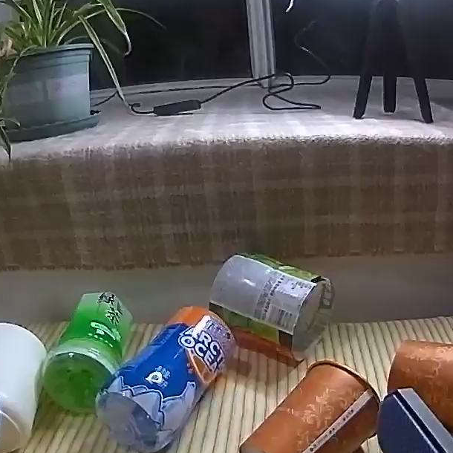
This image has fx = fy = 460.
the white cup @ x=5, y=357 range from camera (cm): 35
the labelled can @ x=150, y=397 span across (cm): 6
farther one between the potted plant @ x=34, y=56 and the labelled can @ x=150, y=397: potted plant
